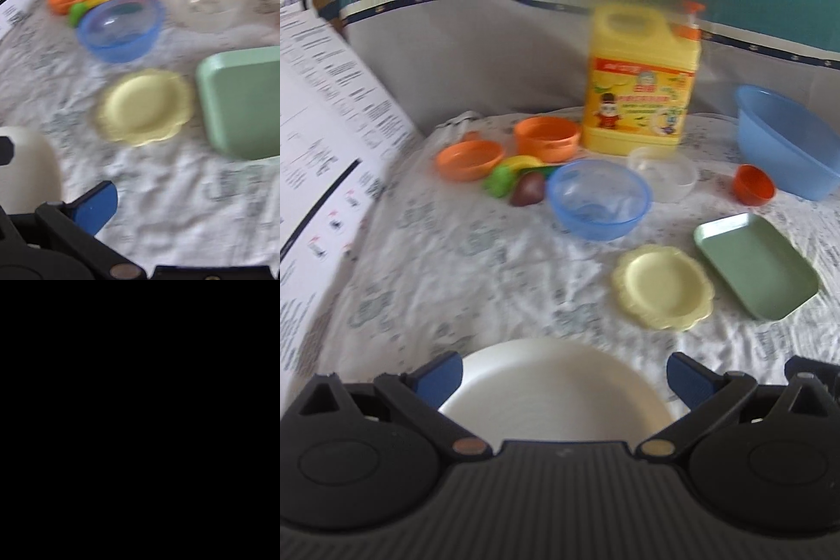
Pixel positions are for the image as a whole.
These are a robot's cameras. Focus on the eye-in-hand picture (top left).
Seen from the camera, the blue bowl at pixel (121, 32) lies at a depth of 38.7 centimetres.
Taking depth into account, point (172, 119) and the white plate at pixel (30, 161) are 14.9 centimetres apart.
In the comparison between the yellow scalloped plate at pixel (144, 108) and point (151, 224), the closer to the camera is point (151, 224).
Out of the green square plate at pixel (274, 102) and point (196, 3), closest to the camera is the green square plate at pixel (274, 102).
